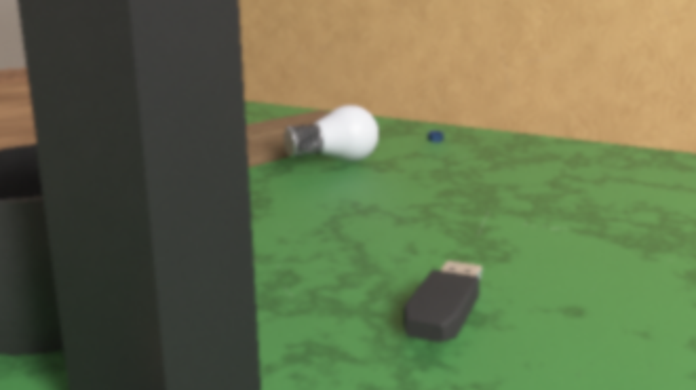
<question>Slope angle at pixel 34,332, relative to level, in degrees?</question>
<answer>79 deg</answer>
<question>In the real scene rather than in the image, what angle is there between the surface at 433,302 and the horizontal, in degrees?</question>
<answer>2 deg</answer>
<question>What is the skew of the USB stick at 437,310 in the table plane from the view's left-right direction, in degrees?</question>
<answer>67 deg</answer>
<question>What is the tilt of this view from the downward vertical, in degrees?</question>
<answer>72 deg</answer>
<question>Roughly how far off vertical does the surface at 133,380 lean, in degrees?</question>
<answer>0 deg</answer>
